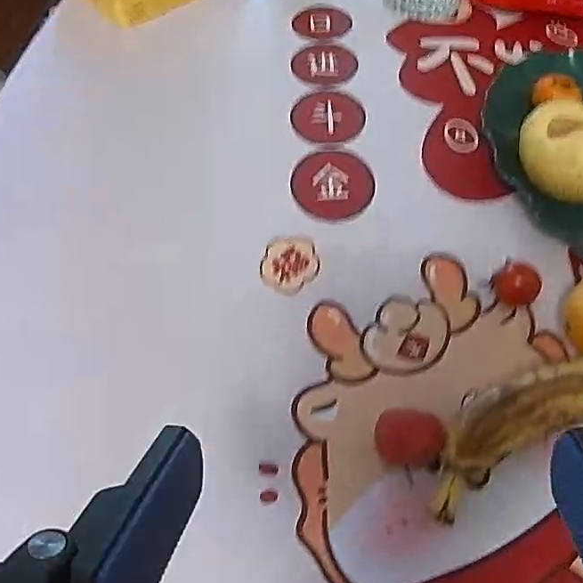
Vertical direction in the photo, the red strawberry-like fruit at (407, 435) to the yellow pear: up.
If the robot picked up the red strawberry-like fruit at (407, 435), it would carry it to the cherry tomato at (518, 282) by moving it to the right in the frame.
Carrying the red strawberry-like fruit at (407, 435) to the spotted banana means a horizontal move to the right in the frame.
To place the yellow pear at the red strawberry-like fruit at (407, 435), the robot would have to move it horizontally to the left in the image.
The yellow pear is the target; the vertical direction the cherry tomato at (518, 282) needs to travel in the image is up.
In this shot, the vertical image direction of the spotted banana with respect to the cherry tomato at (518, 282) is down.
